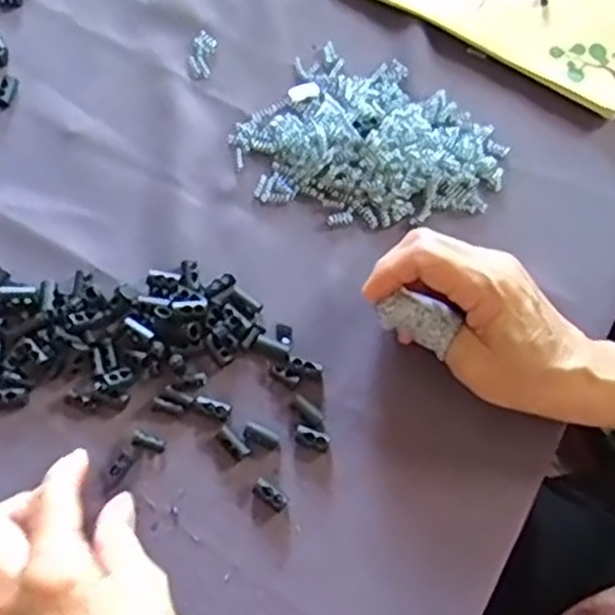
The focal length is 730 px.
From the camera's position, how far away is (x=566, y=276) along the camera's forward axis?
410 mm

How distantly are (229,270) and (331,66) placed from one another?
0.150 metres

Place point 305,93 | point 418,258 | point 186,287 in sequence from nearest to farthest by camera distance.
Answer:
point 418,258 → point 186,287 → point 305,93

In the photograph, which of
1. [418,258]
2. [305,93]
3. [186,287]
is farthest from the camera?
[305,93]

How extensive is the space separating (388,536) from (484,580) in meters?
0.052

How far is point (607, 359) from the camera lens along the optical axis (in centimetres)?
36.0

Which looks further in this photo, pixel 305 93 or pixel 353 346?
pixel 305 93

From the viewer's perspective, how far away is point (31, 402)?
0.385 meters

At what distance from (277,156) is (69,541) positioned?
233 mm

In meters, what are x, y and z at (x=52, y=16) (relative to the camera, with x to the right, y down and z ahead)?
(-0.163, -0.187, 0.462)

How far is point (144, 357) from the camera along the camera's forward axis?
1.258 ft

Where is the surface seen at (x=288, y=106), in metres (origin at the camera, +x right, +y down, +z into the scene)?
(-0.011, -0.124, 0.444)

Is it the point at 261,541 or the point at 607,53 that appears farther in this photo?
the point at 607,53

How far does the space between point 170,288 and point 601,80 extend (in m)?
0.295

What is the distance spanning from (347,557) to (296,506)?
35 millimetres

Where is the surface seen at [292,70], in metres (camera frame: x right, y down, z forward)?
(-0.009, -0.150, 0.453)

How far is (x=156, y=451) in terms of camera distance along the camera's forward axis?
380 millimetres

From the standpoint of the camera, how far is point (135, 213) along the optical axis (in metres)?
0.419

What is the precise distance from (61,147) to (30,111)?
3.2cm

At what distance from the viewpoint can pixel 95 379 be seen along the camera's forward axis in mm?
385

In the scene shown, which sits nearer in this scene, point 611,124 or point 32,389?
point 32,389

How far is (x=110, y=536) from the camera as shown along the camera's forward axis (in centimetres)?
34.4

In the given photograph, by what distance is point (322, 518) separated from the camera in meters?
0.374
